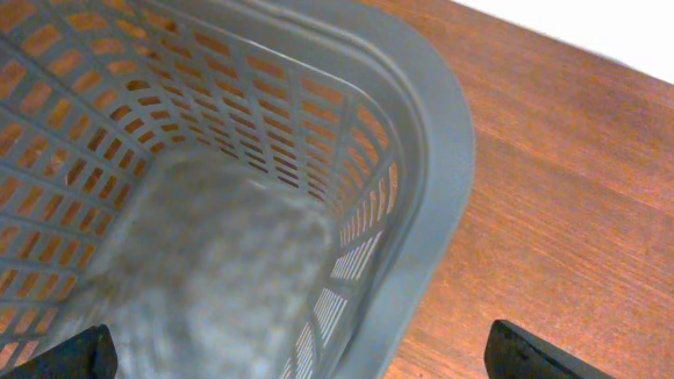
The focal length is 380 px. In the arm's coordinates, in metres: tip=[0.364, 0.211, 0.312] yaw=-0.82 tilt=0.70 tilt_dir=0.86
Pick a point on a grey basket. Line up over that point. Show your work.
Grey basket: pixel (81, 85)
Where the gripper would land: (328, 313)
Error right in the picture ≈ -0.192 m
Error up in the picture ≈ 0.177 m
Picture right, in the arm's axes = (cos(yaw), sin(yaw)) = (cos(-0.82), sin(-0.82)) = (0.682, -0.731)
Picture up, in the arm's axes = (-sin(yaw), cos(yaw)) = (0.731, 0.682)
Move = error right × picture right + error up × picture up = -0.192 × (0.682, -0.731) + 0.177 × (0.731, 0.682) = (-0.002, 0.261) m
New position = tip + move = (0.364, 0.211) + (-0.002, 0.261) = (0.362, 0.472) m
Length of the move = √((-0.002)² + 0.261²) = 0.261 m
Lined up before moving (within 0.02 m)? 0.261 ≥ 0.02, so no
